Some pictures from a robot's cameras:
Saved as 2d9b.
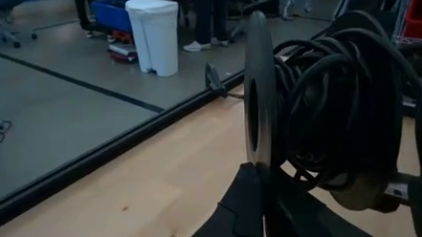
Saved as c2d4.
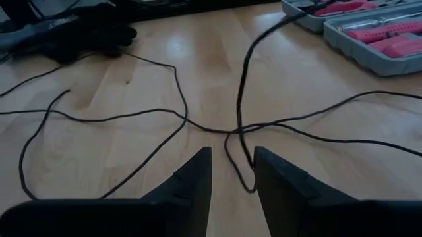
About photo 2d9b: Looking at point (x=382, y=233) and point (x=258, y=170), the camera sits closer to point (x=258, y=170).
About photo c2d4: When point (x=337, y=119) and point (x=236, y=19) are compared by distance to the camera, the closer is point (x=337, y=119).
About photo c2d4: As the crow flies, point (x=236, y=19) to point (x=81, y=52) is 0.28 m.
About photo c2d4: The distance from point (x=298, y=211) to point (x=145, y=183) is 0.13 m.
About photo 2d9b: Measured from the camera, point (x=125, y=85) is 2.77 m away.
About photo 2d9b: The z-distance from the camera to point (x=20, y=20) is 4.73 m.
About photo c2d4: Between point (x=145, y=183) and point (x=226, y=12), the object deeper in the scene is point (x=226, y=12).
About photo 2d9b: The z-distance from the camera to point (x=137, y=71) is 3.08 m.
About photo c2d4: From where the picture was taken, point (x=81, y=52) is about 0.36 m away.
